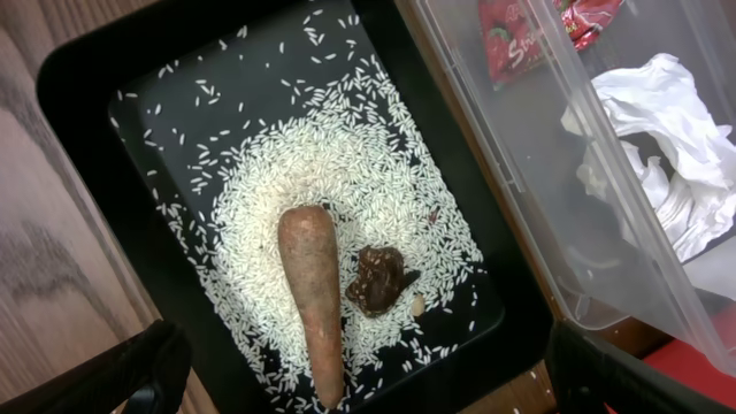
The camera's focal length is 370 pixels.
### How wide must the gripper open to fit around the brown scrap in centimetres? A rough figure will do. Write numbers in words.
four centimetres

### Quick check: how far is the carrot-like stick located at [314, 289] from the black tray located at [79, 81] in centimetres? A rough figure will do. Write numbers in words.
seventeen centimetres

